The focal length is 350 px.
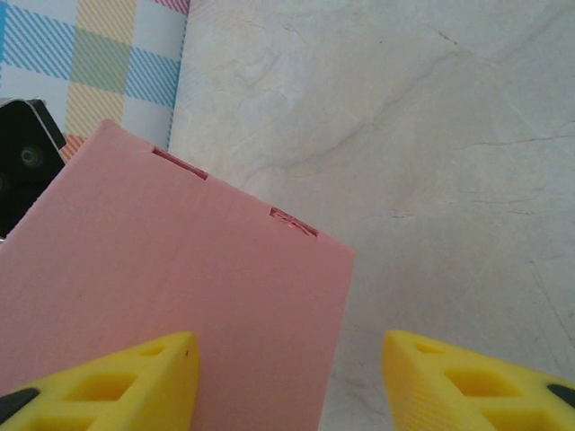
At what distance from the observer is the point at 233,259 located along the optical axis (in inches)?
4.59

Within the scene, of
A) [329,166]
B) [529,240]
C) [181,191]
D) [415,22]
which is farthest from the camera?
[329,166]

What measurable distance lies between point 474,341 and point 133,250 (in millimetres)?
179

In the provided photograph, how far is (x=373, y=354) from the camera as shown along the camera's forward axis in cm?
24.0

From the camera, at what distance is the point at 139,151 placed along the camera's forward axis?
0.375 ft

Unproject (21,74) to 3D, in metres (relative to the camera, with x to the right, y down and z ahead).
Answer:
(-0.408, -0.222, 0.545)

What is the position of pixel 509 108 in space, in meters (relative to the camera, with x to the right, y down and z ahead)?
(0.118, -0.057, 0.183)

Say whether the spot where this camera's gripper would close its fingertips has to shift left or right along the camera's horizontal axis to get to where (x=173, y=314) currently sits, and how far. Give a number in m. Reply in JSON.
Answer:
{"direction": "left", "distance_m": 0.033}

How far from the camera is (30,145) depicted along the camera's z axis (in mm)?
141

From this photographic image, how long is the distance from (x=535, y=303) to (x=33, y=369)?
0.199m

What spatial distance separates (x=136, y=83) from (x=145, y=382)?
679 millimetres

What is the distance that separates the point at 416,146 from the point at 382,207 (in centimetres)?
4.6

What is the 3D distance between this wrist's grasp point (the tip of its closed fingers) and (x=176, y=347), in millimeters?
29

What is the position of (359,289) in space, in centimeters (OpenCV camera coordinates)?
(5.5, 5.3, 25.5)

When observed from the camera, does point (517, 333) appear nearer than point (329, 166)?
Yes

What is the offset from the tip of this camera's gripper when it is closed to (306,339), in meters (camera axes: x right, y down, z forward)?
(0.007, 0.007, 0.027)

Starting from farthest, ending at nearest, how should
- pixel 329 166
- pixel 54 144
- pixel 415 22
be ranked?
pixel 329 166 → pixel 415 22 → pixel 54 144

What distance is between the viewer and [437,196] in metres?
0.212

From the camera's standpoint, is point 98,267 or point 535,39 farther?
point 535,39

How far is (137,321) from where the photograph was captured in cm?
9.8

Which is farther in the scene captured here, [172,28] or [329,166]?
[172,28]

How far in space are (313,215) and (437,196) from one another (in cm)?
11.4

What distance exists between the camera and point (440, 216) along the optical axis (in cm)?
20.9

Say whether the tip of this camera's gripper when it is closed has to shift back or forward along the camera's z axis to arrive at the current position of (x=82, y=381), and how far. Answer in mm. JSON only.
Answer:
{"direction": "back", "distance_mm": 25}

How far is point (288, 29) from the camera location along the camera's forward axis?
354 mm

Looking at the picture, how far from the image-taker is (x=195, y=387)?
9.1 cm
